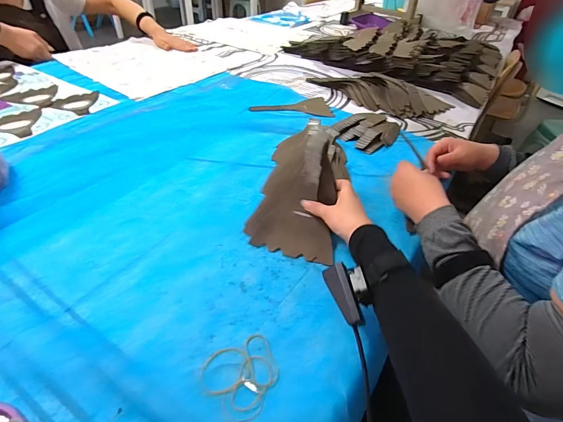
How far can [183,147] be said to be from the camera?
0.708m

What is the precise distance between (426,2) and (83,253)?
1753mm

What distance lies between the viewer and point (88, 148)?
0.683 metres

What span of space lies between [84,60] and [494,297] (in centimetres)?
123.1

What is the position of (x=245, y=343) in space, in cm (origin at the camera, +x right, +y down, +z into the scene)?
(-4.0, 15.2, 41.0)

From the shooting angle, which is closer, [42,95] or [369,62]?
[42,95]

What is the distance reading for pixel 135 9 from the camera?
1.207m

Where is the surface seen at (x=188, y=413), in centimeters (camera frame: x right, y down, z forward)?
(-8.9, 19.6, 35.6)

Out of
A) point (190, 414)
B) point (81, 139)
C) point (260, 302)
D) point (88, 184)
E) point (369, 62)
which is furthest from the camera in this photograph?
point (369, 62)

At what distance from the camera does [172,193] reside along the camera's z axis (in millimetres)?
594

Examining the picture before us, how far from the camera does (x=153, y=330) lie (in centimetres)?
42.0

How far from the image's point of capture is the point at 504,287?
388mm

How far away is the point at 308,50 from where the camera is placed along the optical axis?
1109 mm

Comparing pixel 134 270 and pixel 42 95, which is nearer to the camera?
pixel 134 270

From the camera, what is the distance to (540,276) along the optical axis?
40.0 cm

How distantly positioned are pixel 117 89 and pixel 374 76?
697mm

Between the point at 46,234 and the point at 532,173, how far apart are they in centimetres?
72.1

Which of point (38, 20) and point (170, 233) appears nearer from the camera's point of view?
point (170, 233)

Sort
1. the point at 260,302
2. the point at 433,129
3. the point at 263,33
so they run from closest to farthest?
the point at 260,302
the point at 433,129
the point at 263,33

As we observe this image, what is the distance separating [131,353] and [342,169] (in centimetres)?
43.8

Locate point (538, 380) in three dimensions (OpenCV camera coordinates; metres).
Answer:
(0.256, 0.167, 0.331)

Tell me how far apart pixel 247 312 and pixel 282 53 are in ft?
3.280

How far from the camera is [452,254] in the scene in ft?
1.382
